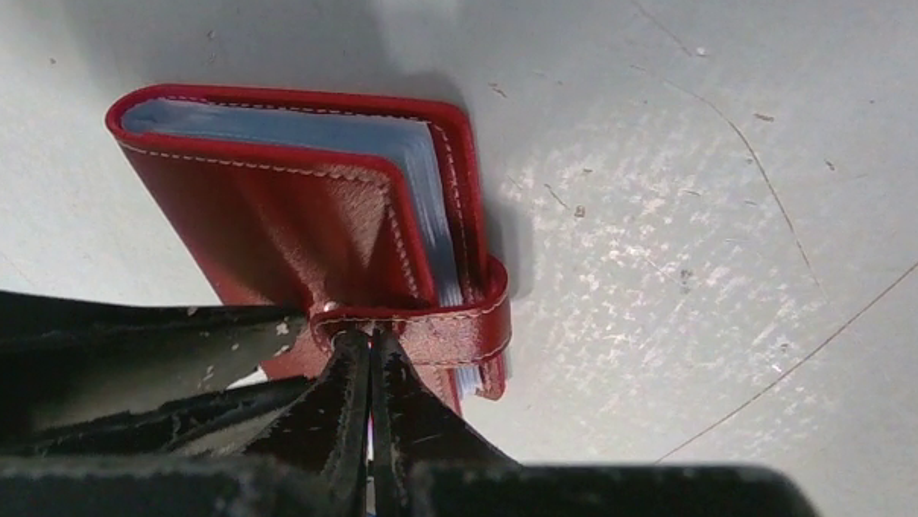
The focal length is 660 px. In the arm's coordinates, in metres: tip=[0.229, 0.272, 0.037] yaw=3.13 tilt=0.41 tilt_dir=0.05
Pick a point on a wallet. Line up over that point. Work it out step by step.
Wallet: at (312, 186)
Going straight down, the gripper lands at: (410, 263)
Error right in the picture ≈ -0.014 m
Error up in the picture ≈ 0.039 m
Picture right, in the arm's axes = (cos(yaw), sin(yaw)) = (cos(3.13), sin(3.13)) = (-1.000, 0.012)
Picture up, in the arm's axes = (-sin(yaw), cos(yaw)) = (-0.012, -1.000)
Move = error right * picture right + error up * picture up = -0.014 * (-1.000, 0.012) + 0.039 * (-0.012, -1.000) = (0.014, -0.039) m
Goal = tip + move = (0.229, 0.272) + (0.014, -0.039) = (0.243, 0.233) m
Distance to move = sqrt(0.014^2 + (-0.039)^2) = 0.041 m
Lined up to begin with (within 0.02 m)? 0.041 >= 0.02, so no
